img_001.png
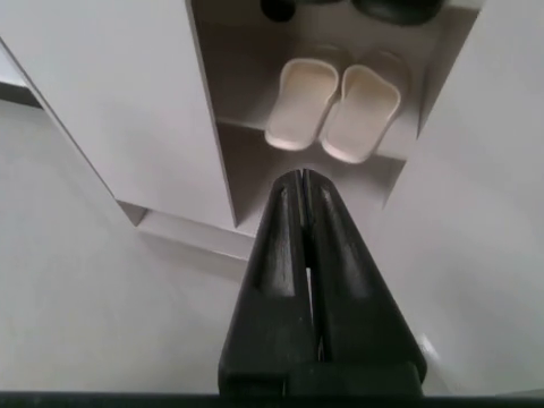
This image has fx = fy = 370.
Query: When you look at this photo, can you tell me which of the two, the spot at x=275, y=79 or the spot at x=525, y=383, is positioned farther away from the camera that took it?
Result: spot at x=275, y=79
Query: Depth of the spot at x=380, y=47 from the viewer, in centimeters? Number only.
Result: 64.7
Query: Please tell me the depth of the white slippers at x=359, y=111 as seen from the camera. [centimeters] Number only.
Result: 55.8
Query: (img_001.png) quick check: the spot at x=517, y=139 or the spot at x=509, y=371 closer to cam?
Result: spot at x=517, y=139
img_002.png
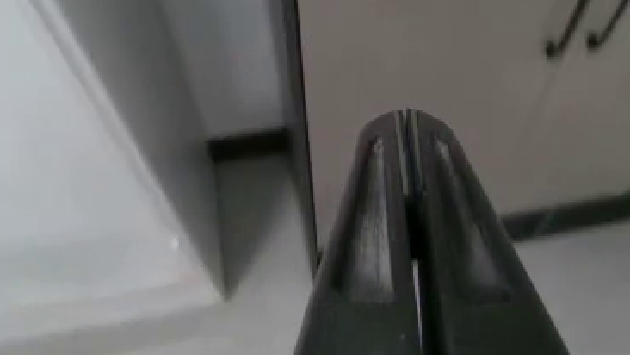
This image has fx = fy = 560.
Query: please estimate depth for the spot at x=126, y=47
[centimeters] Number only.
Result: 61.5
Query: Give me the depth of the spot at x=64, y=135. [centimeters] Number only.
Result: 55.5
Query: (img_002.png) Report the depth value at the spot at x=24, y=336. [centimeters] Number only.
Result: 98.1
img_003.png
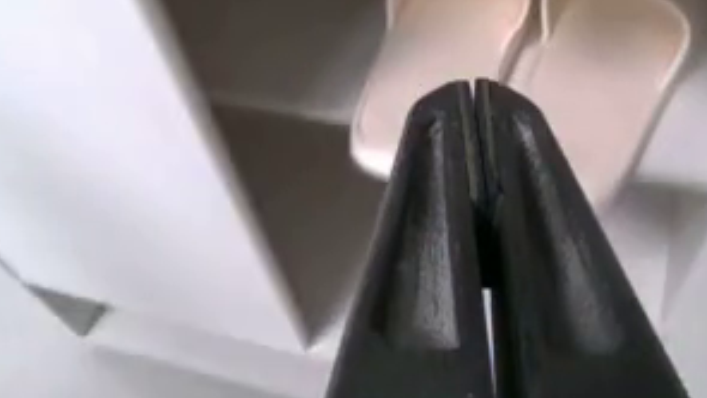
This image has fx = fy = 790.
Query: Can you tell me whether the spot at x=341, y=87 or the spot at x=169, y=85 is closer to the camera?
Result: spot at x=169, y=85
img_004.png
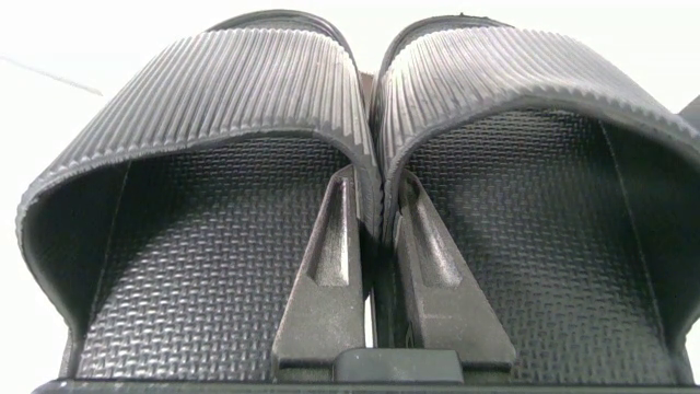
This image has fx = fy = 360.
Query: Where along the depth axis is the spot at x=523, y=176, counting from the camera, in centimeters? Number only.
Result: 12.2
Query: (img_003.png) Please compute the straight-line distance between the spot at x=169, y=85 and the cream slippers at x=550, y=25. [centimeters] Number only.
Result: 23.0
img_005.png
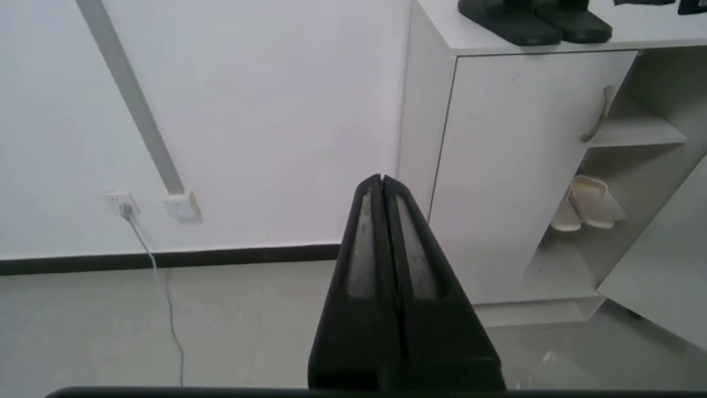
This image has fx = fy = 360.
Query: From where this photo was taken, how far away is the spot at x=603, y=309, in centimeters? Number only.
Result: 112.5
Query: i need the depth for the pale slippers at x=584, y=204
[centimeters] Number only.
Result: 88.6
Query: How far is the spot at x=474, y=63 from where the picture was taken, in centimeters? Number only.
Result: 49.2
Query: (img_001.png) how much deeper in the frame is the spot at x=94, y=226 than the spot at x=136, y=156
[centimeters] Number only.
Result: 32.4
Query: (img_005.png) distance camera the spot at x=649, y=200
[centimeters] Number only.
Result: 81.5
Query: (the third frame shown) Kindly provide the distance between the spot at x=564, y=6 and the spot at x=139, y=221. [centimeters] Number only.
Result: 30.3
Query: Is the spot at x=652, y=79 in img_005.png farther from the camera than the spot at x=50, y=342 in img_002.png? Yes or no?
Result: No.
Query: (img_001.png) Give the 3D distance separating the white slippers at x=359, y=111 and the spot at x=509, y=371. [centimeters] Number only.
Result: 38.5
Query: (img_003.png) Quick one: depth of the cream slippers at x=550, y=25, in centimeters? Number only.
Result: 46.8
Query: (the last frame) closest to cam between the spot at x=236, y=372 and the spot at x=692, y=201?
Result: spot at x=692, y=201
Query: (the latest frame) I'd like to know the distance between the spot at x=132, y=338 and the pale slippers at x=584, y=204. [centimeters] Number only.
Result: 131.3
